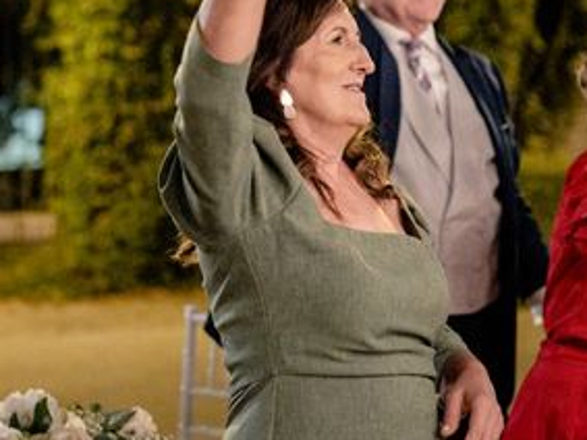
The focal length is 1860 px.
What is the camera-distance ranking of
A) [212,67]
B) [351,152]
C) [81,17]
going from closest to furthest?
[212,67], [351,152], [81,17]

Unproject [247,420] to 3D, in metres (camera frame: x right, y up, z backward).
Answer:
(-0.06, -0.26, -2.47)

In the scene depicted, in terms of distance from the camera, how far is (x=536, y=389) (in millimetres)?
3799

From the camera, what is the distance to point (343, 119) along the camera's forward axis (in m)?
2.56

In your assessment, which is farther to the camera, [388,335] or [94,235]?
[94,235]

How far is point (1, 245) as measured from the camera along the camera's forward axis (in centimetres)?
1172

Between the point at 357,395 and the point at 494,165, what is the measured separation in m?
1.88

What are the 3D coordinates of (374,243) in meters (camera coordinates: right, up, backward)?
(0.11, -0.03, -2.52)

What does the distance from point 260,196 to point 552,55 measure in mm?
12086

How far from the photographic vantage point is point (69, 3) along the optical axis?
11232mm

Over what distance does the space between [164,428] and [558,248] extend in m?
3.66

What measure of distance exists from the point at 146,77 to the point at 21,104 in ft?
3.18

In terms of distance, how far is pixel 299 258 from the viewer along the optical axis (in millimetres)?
2428

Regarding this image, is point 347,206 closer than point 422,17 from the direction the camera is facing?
Yes

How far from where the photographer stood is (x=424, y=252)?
2595 mm

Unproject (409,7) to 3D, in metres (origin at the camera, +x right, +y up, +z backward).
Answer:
(0.26, 0.48, -4.21)

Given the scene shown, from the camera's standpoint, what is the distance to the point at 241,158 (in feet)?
7.62

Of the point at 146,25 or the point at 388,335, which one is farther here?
the point at 146,25

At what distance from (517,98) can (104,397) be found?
5.32 metres

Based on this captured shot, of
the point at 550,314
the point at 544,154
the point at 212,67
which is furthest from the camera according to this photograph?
the point at 544,154

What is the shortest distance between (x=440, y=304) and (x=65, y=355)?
6.87 m

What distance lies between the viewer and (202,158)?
7.53 feet

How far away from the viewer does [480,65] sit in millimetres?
4401
